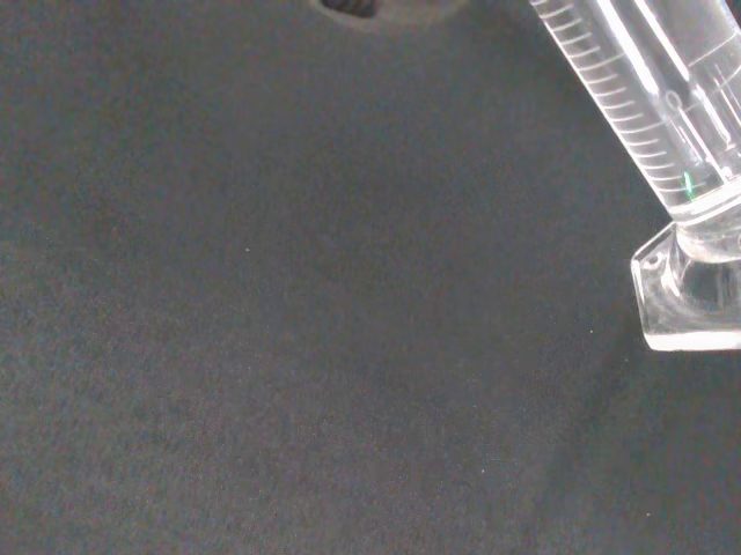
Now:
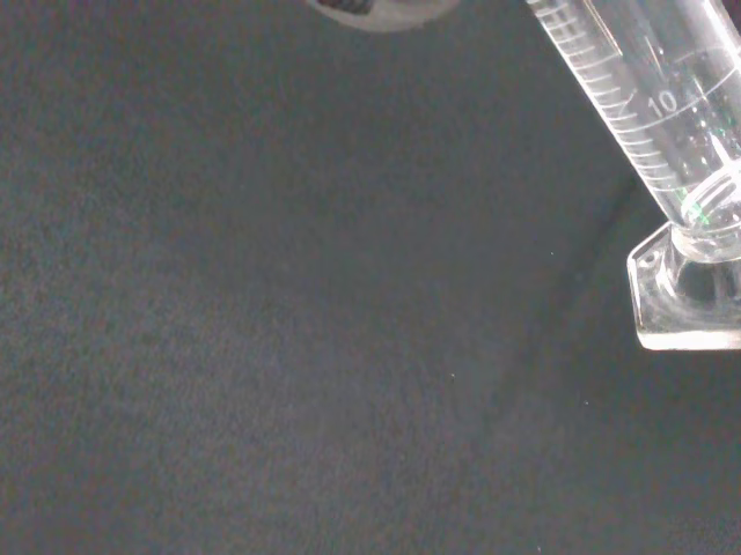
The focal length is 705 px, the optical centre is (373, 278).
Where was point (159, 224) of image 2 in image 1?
[160, 289]
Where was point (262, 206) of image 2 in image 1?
[268, 272]
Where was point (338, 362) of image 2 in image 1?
[350, 449]
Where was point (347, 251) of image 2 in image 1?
[360, 323]
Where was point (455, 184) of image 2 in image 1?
[477, 254]
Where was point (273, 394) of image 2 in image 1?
[276, 484]
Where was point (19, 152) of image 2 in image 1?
[27, 213]
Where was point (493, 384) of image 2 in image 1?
[533, 485]
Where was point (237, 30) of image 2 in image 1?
[249, 99]
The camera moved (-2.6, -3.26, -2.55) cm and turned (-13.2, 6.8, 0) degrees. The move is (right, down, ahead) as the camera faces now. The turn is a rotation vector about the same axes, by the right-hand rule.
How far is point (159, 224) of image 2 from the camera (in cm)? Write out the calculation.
Same point in image 1: (160, 289)
Lens distortion: small
Without the rotation = (160, 289) rotated by (13.2, -6.8, 0) degrees = (58, 121)
Parallax in y = 121 - 224 = -103 px
Pixels from centre = 121 - 278 = -157 px
Depth = (focal length * move down - pixels from centre * move ahead) / parallax = (705 * (-3.26) - (-157) * (-2.55)) / (-103) = (-2298.3 - 400.35) / (-103) = -2698.65 / (-103) = 26.2 cm
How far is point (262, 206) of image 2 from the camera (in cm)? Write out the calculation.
Same point in image 1: (268, 272)
Lens distortion: small
Without the rotation = (268, 272) rotated by (13.2, -6.8, 0) degrees = (176, 104)
Parallax in y = 104 - 206 = -102 px
Pixels from centre = 104 - 278 = -174 px
Depth = (focal length * move down - pixels from centre * move ahead) / parallax = (705 * (-3.26) - (-174) * (-2.55)) / (-102) = (-2298.3 - 443.7) / (-102) = -2742 / (-102) = 26.9 cm
